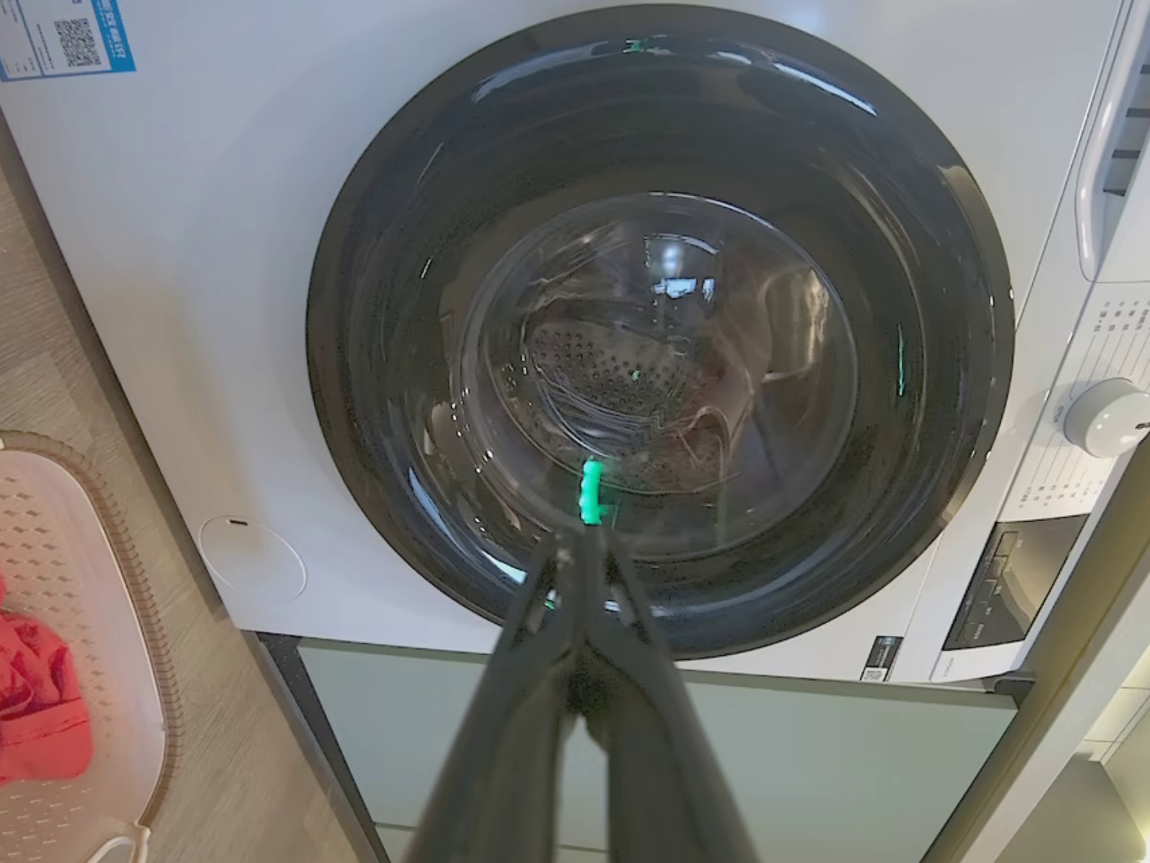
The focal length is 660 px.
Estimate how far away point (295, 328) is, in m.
0.492
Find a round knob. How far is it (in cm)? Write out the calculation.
Position in the image: (1110, 418)
Opposite edges: (1086, 451), (1133, 385)
Size in the image = sqrt((1133 - 1086)**2 + (451 - 385)**2) = 81 px
Actual size ~ 5.0 cm
Distance = focal length * actual size / size in the image = 660 * 5.0 / 81 = 40.7 cm
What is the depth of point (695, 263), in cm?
44.1
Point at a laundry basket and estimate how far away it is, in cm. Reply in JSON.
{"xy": [18, 501], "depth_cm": 39.5}
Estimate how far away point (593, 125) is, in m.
0.379
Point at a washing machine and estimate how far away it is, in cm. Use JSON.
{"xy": [764, 257], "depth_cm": 42.5}
